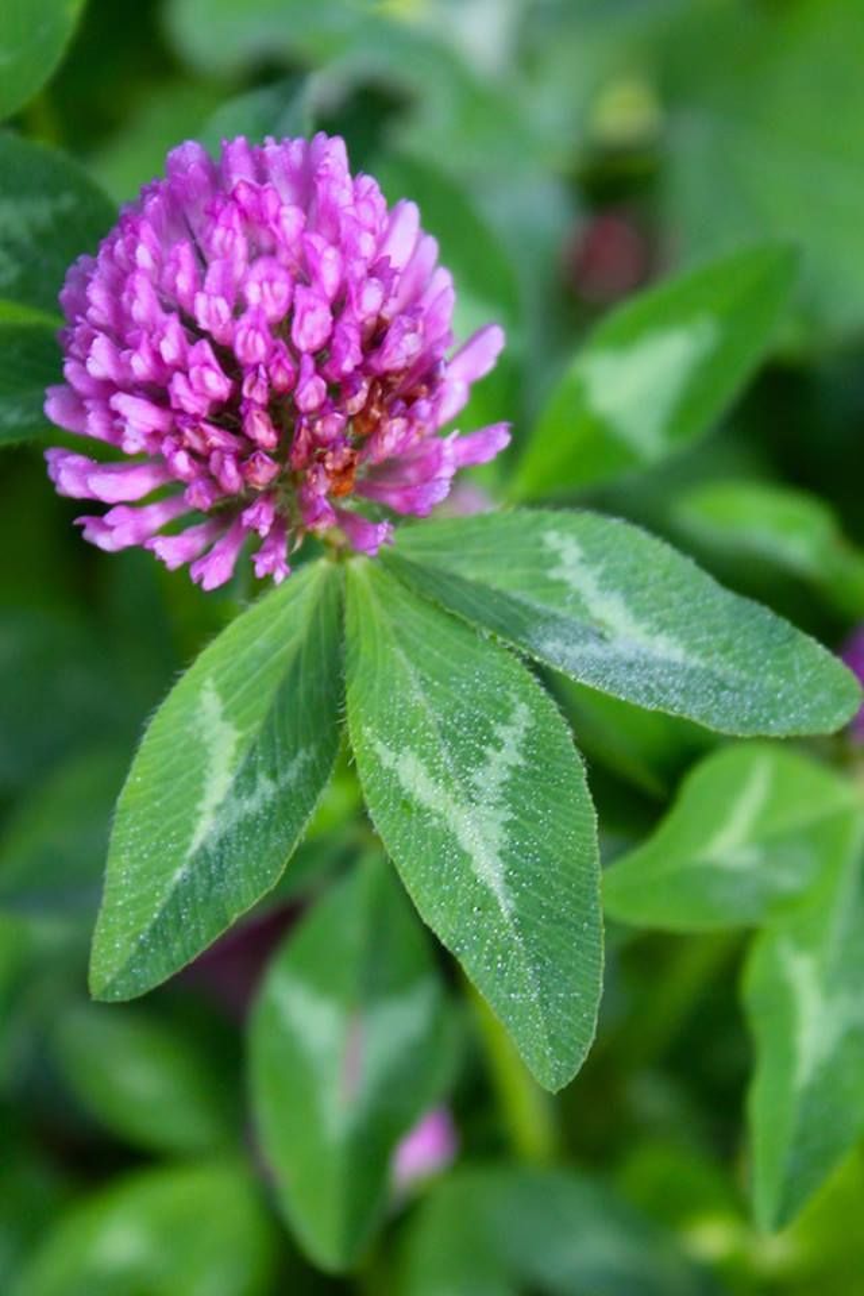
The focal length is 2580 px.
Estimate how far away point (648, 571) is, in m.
0.160
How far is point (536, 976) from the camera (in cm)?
14.3
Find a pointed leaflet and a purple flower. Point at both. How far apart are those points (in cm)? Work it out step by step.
Pointed leaflet: pixel (481, 812), depth ≈ 14.8 cm
Purple flower: pixel (263, 362), depth ≈ 14.9 cm
Gap across the image ≈ 2.9 cm
Depth gap = 14.9 − 14.8 = 0.1 cm
Distance = √(gap across the image² + depth gap²) = √(2.9² + 0.1²) = 2.9 cm
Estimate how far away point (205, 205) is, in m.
0.152
